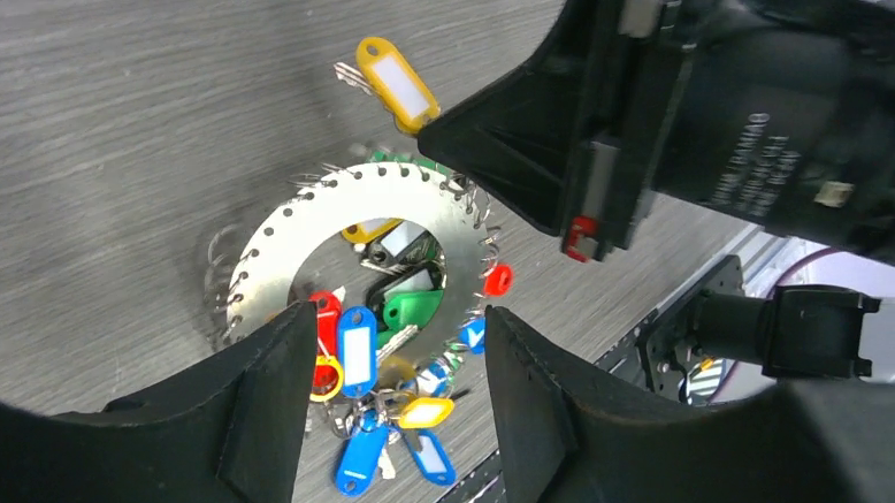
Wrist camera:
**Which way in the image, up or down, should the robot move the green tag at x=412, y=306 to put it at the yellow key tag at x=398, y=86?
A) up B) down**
A

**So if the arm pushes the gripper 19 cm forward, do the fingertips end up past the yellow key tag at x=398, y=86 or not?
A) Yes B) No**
A

